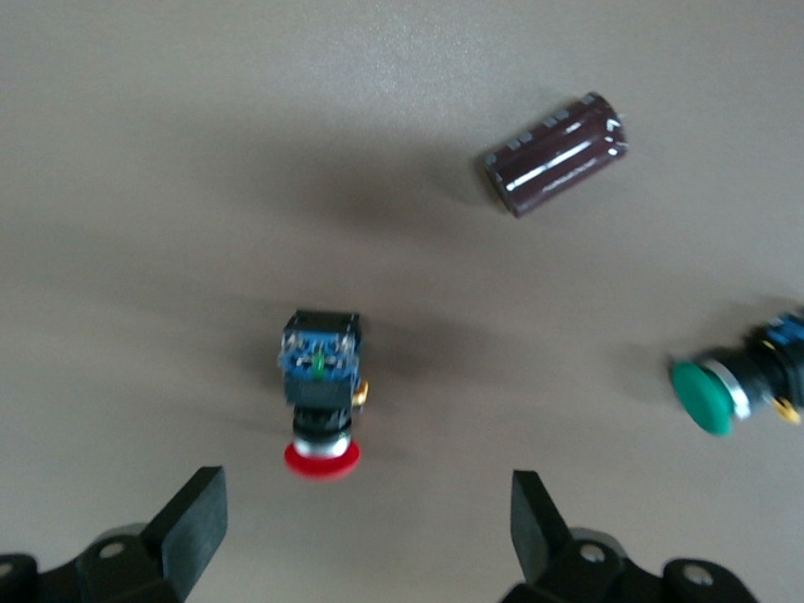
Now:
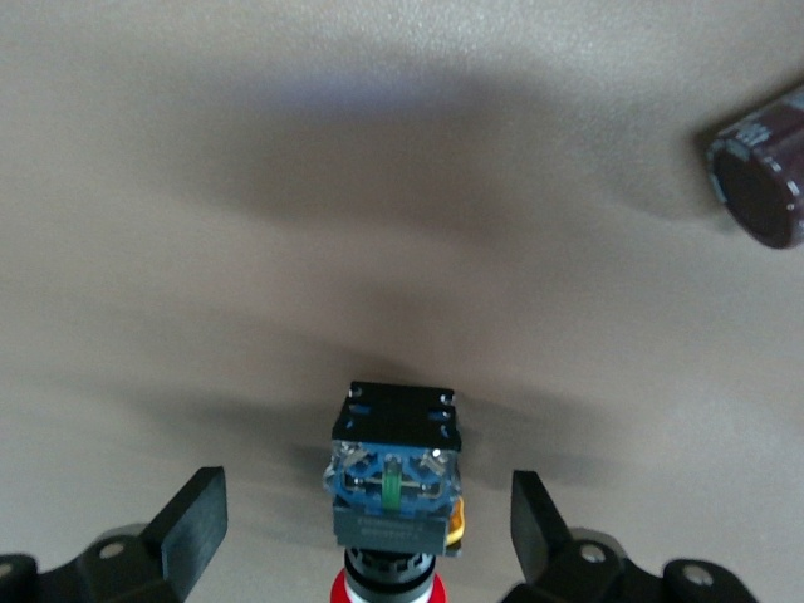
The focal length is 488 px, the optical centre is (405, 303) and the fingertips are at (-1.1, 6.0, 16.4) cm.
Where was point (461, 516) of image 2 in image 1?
[365, 391]
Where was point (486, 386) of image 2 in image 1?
[379, 310]
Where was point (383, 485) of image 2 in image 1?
[313, 363]
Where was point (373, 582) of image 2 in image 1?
[309, 430]
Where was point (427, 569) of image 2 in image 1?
[344, 425]
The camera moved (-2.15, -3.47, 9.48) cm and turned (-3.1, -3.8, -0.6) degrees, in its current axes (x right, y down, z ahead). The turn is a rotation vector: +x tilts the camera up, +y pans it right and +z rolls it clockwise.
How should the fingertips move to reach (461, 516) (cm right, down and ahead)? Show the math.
In image 1: (365, 391)
Lens distortion: small
With the camera's turn undone = (365, 391) rotated by (3.1, 3.8, 0.6) degrees = (397, 363)
Disparity in y = 363 - 516 = -153 px
Pixels from centre = 363 - 303 = 60 px
Depth = (focal length * move down - pixels from centre * move ahead) / disparity = (488 * (-3.47) - 60 * 9.48) / (-153) = (-1693.36 - 568.8) / (-153) = -2262.16 / (-153) = 14.8 cm
Right of the camera = (x - centre x) * depth / focal length = (461 - 405) * 14.8 / 488 = 1.7 cm
Down from the camera = (y - centre y) * depth / focal length = (516 - 303) * 14.8 / 488 = 6.5 cm
Offset = (right, down, depth) - fingertips = (1.7, 6.5, 14.8) - (-1.1, 6.0, 16.4) = (2.8, 0.5, -1.6) cm
Would the fingertips close on that exact spot? maybe
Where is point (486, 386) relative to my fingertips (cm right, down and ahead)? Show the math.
In image 1: (379, 310)
Lens distortion: small
With the camera's turn undone = (379, 310) rotated by (3.1, 3.8, 0.6) degrees = (411, 283)
Disparity in y = 283 - 386 = -103 px
Pixels from centre = 283 - 303 = -20 px
Depth = (focal length * move down - pixels from centre * move ahead) / disparity = (488 * (-3.47) - (-20) * 9.48) / (-103) = (-1693.36 - (-189.6)) / (-103) = -1503.76 / (-103) = 14.6 cm
Right of the camera = (x - centre x) * depth / focal length = (486 - 405) * 14.6 / 488 = 2.4 cm
Down from the camera = (y - centre y) * depth / focal length = (386 - 303) * 14.6 / 488 = 2.5 cm
Offset = (right, down, depth) - fingertips = (2.4, 2.5, 14.6) - (-1.1, 6.0, 16.4) = (3.5, -3.5, -1.8) cm
Would the fingertips close on that exact spot? no
